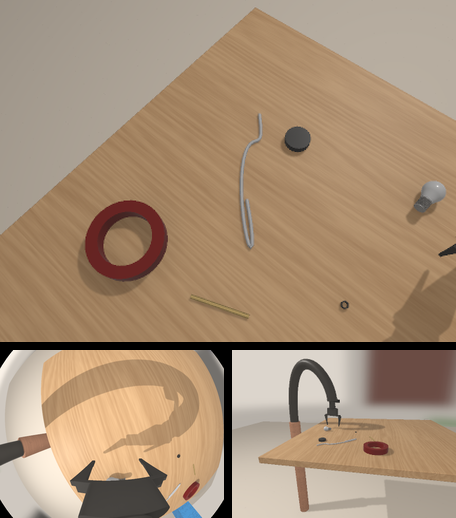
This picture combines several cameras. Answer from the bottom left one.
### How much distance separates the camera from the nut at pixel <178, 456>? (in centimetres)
18.1

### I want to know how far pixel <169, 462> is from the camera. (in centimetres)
18.4

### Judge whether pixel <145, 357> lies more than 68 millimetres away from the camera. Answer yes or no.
Yes

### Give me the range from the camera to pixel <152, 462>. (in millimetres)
185

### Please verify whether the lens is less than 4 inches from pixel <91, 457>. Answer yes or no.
No

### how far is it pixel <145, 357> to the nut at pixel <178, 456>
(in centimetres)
32.2

